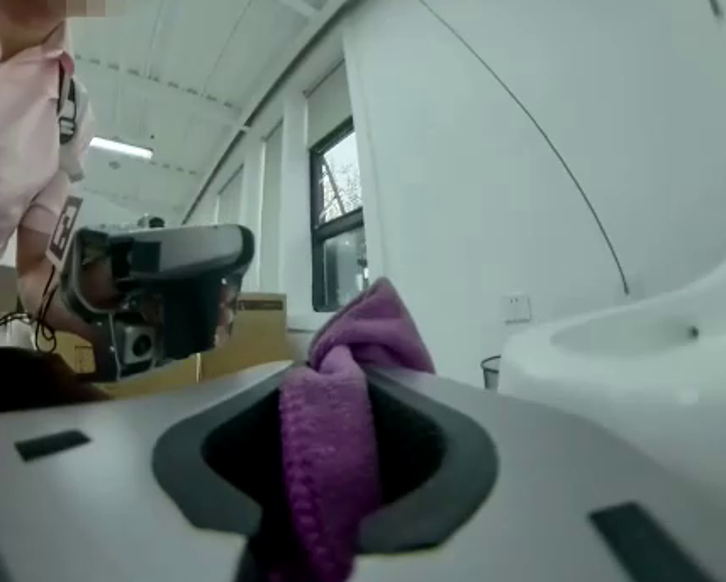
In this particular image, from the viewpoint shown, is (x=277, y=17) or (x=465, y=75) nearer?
(x=465, y=75)

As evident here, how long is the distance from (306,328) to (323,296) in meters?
0.414

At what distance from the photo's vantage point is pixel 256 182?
244.4 cm

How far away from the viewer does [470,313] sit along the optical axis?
2.961 feet

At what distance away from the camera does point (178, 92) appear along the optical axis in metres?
1.813

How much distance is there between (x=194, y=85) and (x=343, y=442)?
3346 mm

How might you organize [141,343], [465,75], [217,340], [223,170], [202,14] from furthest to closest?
[223,170] > [202,14] > [465,75] > [217,340] > [141,343]

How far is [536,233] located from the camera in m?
0.735

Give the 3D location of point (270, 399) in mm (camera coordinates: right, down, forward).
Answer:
(-31, 39, 86)

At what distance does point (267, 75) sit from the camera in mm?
1855

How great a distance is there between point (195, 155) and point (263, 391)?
4.250m

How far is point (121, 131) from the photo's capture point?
206.7 centimetres

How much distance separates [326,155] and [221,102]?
5.470 feet

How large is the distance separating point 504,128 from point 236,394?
1.067 meters

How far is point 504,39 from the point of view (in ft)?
2.228

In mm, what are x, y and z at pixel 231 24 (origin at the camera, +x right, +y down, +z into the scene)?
(-1102, -2276, 1283)

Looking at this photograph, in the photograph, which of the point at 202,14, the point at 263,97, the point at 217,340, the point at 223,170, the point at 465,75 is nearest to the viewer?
the point at 217,340

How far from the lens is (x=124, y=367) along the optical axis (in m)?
0.132

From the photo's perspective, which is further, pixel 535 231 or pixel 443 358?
pixel 443 358

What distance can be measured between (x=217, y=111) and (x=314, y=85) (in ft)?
4.145

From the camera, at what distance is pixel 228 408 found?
0.069m

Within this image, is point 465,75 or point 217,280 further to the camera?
point 465,75

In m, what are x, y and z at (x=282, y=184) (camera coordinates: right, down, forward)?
(-0.620, -0.819, 1.798)
